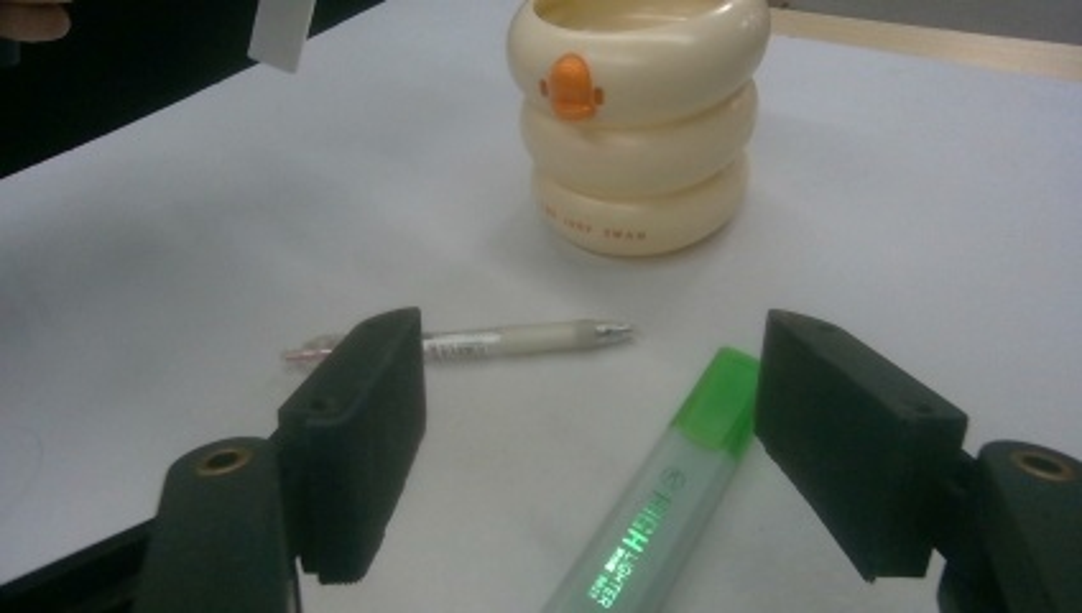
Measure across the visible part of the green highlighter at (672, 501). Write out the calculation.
True size ≈ 2.4 cm
Edge pixels: (635, 476), (705, 523)
Size in pixels = sqrt((705 - 635)^2 + (523 - 476)^2) = 84 px
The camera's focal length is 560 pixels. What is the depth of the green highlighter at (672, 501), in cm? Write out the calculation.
Depth = focal length * true size / size in pixels = 560 * 2.4 / 84 = 16.0 cm
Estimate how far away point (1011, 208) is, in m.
0.245
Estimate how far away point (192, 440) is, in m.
0.220
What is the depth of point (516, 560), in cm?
17.2
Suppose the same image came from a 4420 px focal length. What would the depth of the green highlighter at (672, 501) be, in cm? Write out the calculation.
Depth = focal length * true size / size in pixels = 4420 * 2.4 / 84 = 126.3 cm
